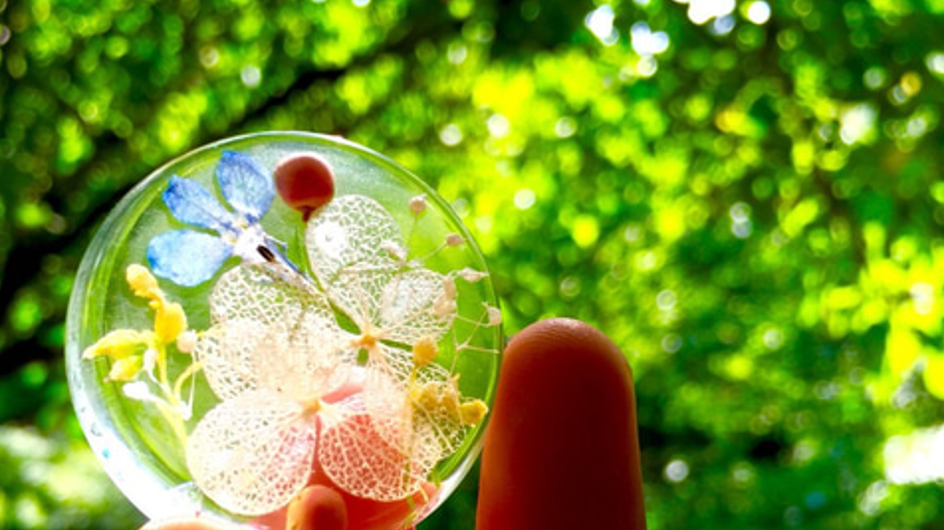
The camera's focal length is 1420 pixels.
### In the real world, how wide is the blue pressed flower at (221, 225)?
About 0.5 inches.

### Quick check: width of the round resin pendant at (286, 344)?
About 1.7 inches.

### How far does the blue pressed flower at (221, 225) lie from the point of view of this shot?
About 5.5 inches.

